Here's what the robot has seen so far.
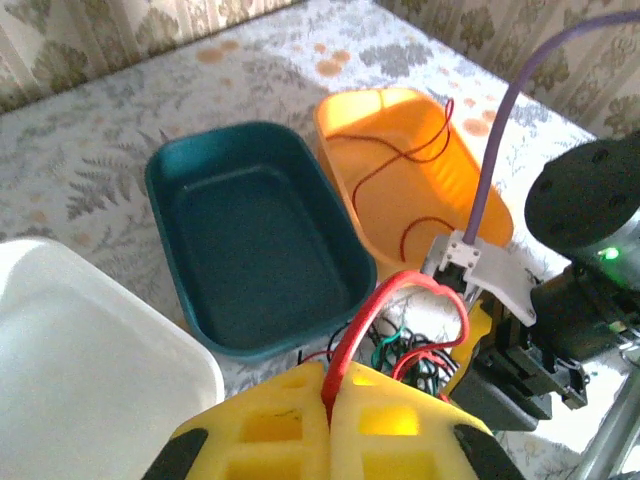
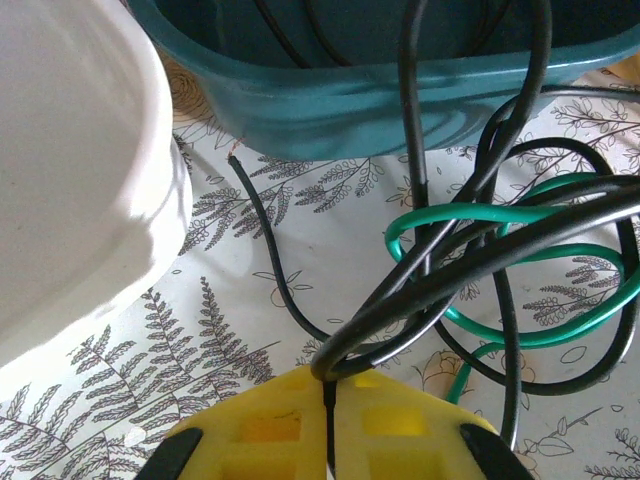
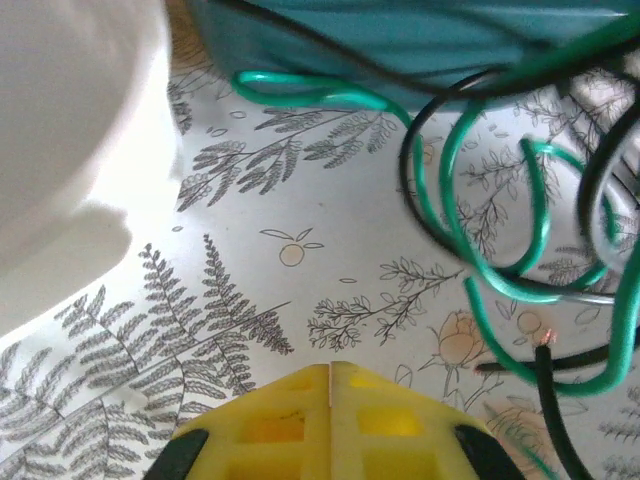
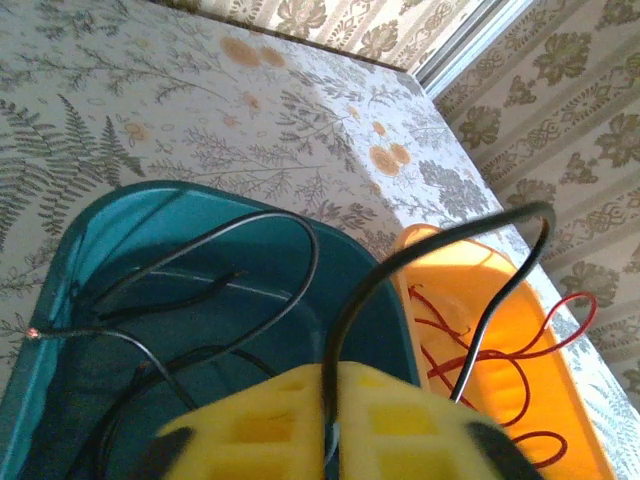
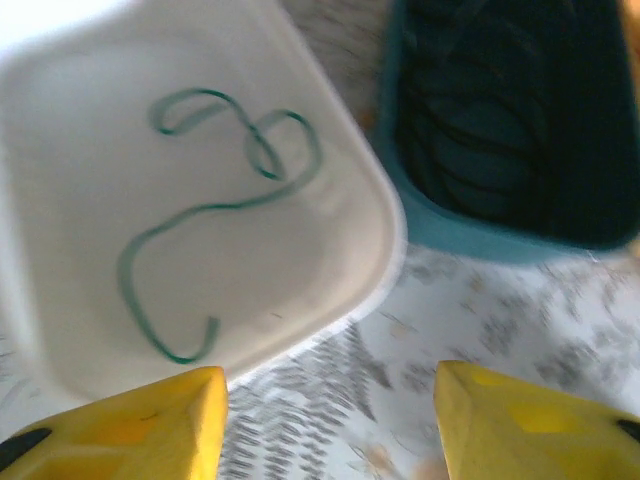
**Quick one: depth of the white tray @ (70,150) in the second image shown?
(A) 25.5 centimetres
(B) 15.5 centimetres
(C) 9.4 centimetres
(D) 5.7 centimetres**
(B)

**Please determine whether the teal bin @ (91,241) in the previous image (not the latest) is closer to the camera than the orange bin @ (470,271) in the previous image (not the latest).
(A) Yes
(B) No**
(A)

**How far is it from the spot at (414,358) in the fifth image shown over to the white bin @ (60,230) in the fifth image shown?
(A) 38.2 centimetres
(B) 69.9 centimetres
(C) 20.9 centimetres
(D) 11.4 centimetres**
(C)

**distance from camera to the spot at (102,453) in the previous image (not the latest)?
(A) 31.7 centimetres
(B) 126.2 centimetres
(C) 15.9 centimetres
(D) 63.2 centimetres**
(C)

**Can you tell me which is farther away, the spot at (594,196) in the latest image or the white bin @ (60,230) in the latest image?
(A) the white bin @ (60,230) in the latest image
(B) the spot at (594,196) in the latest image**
(B)

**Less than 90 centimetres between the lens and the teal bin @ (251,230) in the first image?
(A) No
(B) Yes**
(B)

